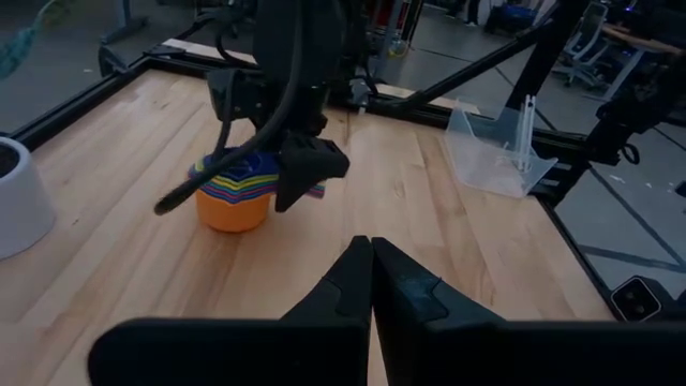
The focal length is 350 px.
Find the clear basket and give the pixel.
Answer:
[493,150]

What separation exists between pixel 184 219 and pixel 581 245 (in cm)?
226.0

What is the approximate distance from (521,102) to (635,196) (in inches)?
106.18

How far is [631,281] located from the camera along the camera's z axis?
40.0cm

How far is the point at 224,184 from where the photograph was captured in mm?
350

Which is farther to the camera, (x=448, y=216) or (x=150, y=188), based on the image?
(x=448, y=216)

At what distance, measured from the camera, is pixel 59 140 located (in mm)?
444

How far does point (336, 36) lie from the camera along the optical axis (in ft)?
0.773

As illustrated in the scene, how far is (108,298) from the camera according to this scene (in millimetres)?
301

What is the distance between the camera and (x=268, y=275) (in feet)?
1.169

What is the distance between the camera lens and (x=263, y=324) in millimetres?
36

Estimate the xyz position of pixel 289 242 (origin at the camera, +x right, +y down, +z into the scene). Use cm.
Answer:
(-6.3, 5.3, 39.5)

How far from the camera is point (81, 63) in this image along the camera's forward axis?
2.465 m

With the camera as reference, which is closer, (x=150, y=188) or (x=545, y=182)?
(x=150, y=188)

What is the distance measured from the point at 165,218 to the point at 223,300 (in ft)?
0.419

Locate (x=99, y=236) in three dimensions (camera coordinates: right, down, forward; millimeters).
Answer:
(-248, 40, 346)

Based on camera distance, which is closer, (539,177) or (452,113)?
(539,177)

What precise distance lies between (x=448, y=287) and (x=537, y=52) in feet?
2.333
